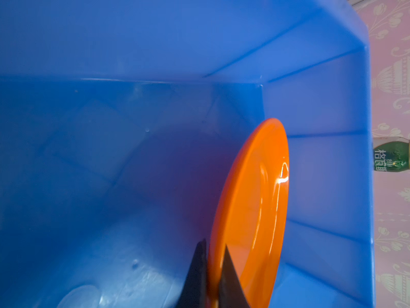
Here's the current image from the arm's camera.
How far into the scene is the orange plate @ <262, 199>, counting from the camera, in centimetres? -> Around 16.1cm.
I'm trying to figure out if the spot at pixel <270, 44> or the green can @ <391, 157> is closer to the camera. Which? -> The spot at pixel <270, 44> is closer to the camera.
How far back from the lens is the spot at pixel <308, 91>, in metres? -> The depth is 0.158m.
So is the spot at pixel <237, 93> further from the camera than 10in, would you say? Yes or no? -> No
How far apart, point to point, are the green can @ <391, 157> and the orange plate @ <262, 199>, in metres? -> Best guess: 0.334m.
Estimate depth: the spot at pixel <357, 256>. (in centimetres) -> The depth is 15.9cm.
